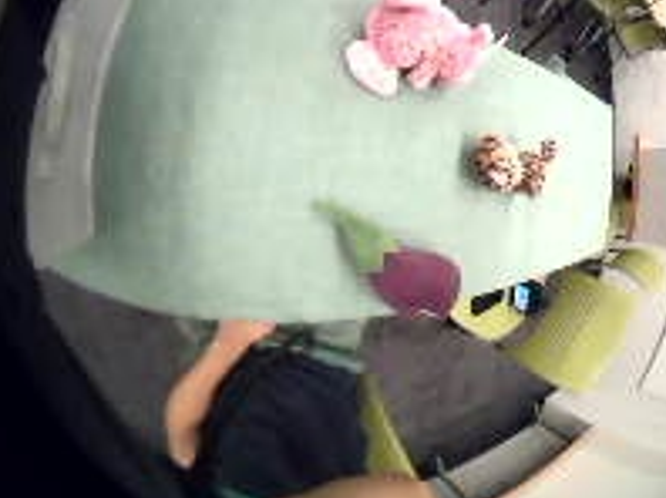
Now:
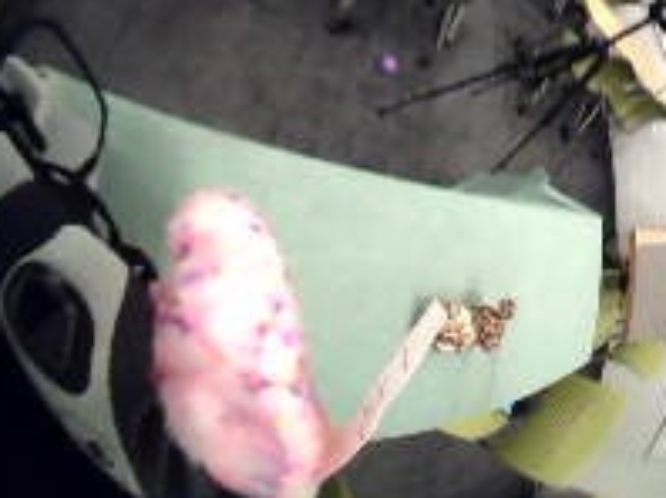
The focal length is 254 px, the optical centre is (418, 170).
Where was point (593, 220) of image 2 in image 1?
[606, 108]
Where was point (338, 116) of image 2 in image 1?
hidden
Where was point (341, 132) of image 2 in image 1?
hidden
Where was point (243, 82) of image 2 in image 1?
out of view
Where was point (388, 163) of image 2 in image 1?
hidden
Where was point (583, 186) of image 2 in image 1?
hidden
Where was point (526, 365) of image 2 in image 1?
[555, 231]
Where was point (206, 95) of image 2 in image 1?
hidden
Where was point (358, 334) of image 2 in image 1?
[412, 161]
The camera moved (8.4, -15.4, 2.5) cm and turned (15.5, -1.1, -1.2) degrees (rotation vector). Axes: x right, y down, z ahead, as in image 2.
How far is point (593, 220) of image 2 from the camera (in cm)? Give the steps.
In image 1: (606, 108)
Lens distortion: too large to triangulate
Estimated depth ≈ 69.8 cm
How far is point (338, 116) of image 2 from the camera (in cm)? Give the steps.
In image 1: hidden, so can't triangulate
Estimated depth ≈ 112.2 cm
